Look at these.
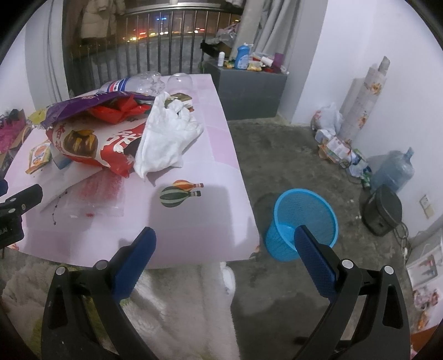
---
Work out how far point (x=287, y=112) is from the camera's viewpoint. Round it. 129 centimeters.
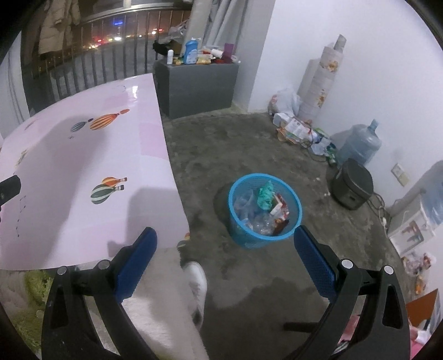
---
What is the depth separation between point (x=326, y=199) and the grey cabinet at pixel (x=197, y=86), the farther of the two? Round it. 14 centimeters.
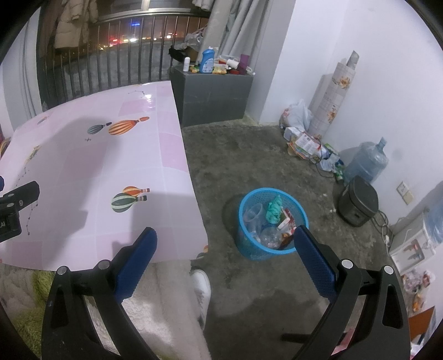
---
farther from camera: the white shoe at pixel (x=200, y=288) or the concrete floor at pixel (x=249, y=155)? The concrete floor.
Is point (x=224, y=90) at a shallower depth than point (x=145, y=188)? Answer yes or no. No.
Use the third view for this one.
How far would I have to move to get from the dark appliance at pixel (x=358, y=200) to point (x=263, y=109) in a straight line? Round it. 101 centimeters.
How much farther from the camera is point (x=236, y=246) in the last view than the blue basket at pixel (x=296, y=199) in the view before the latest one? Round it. 10 centimeters.
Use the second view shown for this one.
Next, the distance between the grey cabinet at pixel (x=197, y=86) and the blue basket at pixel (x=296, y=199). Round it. 98 centimeters.
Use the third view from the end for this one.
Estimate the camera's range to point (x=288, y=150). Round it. 106 centimeters.
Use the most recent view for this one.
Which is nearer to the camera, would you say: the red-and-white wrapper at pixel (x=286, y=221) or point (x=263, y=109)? The red-and-white wrapper at pixel (x=286, y=221).
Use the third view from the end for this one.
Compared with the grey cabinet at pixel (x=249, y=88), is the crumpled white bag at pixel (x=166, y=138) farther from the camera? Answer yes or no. No.
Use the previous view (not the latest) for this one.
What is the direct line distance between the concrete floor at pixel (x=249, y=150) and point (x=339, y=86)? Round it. 97 centimeters.
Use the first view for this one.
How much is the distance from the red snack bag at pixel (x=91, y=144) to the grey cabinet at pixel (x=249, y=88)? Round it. 112 centimeters.
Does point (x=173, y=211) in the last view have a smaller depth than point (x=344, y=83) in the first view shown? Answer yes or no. Yes.
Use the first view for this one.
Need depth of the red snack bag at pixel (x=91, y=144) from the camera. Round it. 13 centimeters.
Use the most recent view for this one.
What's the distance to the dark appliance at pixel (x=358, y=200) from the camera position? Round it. 73 centimeters.
